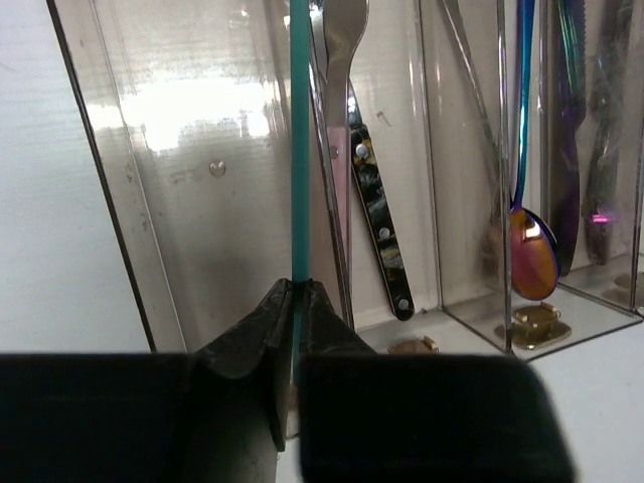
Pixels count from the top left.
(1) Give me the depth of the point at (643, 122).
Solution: 26 centimetres
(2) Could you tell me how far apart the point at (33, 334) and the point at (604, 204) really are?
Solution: 35 centimetres
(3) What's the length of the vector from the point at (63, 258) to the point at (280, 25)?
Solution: 15 centimetres
